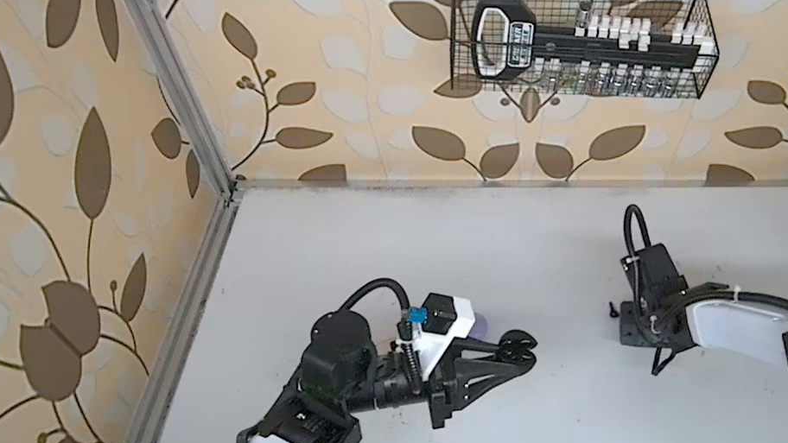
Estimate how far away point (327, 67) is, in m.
1.065
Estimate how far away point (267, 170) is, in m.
1.249
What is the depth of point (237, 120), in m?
1.154
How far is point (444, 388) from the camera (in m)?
0.643
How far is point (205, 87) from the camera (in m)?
1.102
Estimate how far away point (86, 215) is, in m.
0.860
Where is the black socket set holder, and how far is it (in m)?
(510, 40), 0.847 m
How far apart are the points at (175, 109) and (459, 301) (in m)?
0.753
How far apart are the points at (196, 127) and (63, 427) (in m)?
0.552
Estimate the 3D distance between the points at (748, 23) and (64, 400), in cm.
111.6
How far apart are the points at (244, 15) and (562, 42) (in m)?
0.513
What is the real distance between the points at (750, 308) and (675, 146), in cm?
60.5
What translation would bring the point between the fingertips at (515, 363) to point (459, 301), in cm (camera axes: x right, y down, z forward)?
-5.9, -7.5, -7.6
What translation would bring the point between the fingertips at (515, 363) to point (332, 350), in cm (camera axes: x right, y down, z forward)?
-17.6, -3.3, -11.1
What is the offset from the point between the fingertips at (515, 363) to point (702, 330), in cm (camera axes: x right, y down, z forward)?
21.0, -3.6, 1.0
